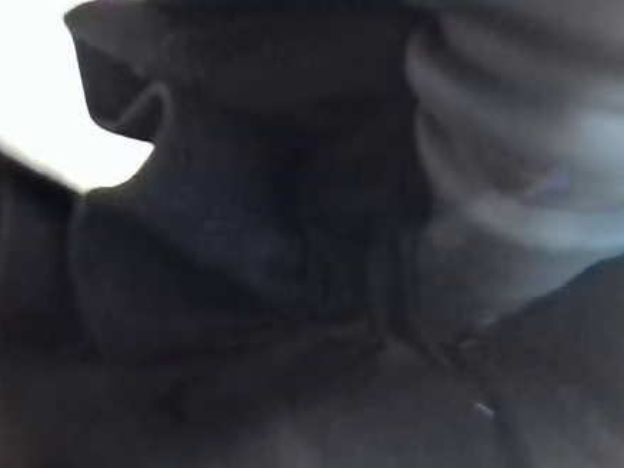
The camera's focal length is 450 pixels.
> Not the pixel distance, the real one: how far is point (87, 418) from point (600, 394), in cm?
Just about 9.6 centimetres.
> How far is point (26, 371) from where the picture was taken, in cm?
The depth is 9.1 centimetres.
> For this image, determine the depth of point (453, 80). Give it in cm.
Close to 6.4 centimetres.
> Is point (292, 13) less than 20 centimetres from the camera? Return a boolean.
true
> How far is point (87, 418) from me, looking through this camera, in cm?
Its depth is about 8.1 centimetres.
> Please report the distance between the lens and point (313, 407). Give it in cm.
7.7 centimetres.
